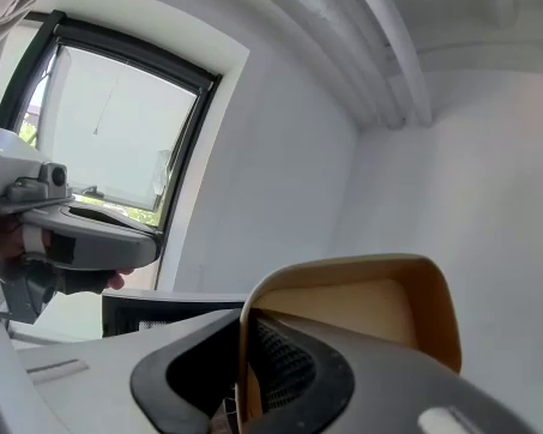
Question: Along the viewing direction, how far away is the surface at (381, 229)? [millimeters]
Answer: Approximately 1060 millimeters.

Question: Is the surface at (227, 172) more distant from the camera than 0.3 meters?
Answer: Yes

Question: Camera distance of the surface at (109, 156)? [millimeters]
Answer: Its depth is about 734 millimeters.

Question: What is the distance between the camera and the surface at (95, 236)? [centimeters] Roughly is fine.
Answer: Close to 8 centimeters.

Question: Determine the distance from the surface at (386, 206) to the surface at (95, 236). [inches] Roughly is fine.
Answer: Best guess: 51 inches.

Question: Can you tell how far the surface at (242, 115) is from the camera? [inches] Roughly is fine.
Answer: About 26 inches.

